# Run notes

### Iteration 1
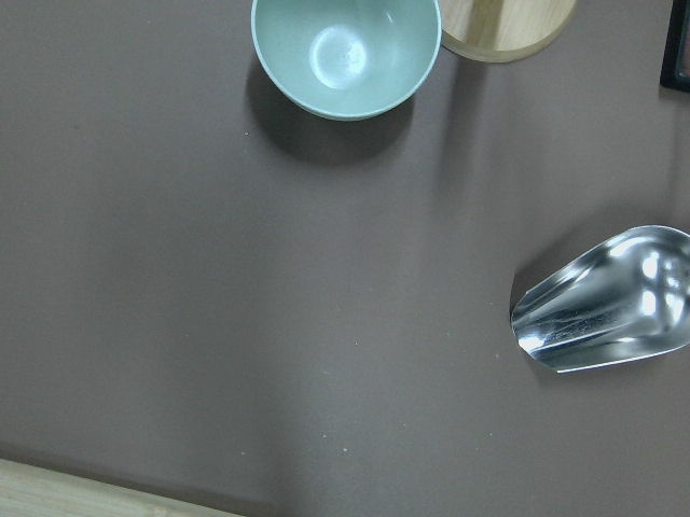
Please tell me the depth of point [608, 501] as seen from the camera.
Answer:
Somewhere near 0.406 m.

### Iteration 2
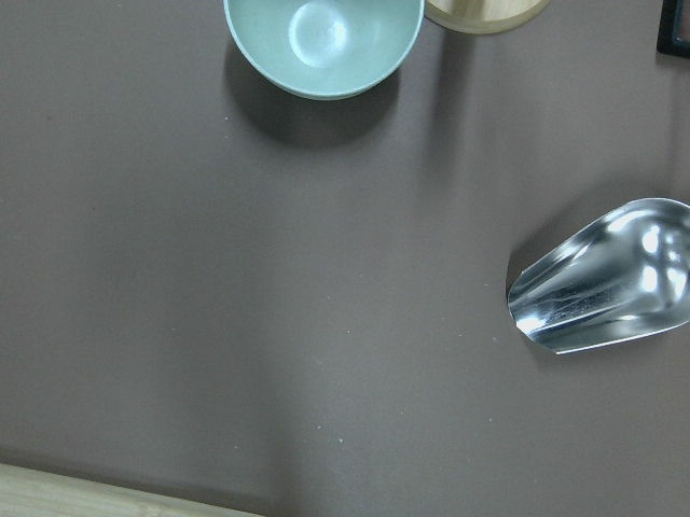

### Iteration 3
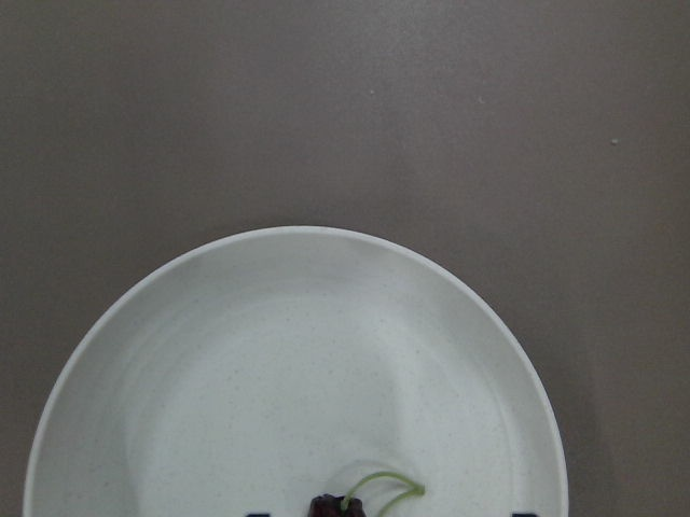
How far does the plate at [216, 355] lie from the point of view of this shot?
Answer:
Close to 0.208 m.
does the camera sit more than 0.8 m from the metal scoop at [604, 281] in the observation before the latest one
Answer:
No.
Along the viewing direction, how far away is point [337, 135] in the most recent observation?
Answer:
Roughly 0.233 m.

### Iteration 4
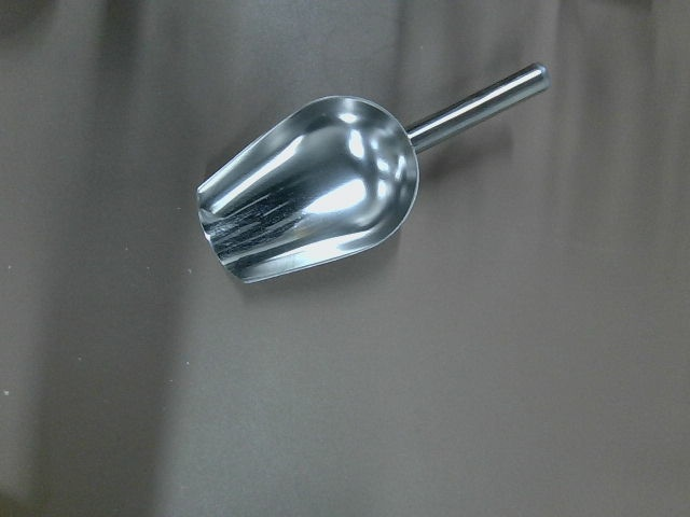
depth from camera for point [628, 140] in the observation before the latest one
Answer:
It's 0.240 m away.
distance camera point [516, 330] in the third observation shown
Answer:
I'd say 0.223 m.
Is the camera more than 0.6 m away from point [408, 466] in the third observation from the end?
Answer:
No.
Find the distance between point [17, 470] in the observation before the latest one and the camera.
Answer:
Point [17, 470] in the observation before the latest one sits about 0.204 m away.
